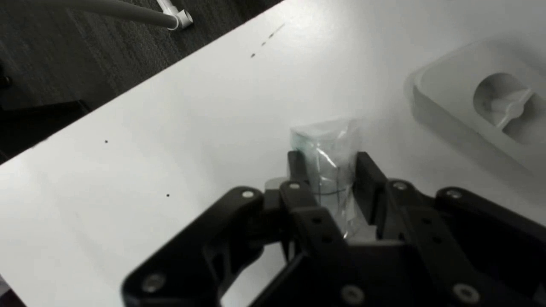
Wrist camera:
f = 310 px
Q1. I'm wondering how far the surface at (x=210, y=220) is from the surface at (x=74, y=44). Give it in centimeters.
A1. 103.9cm

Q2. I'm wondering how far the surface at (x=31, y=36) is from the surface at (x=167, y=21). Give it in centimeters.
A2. 45.9cm

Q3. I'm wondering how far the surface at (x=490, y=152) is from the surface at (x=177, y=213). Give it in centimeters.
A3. 16.9cm

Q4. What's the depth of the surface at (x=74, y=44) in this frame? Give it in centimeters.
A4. 90.8cm

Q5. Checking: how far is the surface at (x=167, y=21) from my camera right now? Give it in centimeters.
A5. 77.8cm

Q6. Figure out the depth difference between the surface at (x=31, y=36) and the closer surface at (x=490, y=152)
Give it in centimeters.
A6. 74.8cm

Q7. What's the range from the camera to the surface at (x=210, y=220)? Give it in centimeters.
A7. 10.3cm

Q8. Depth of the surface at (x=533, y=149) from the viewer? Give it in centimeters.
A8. 14.5cm

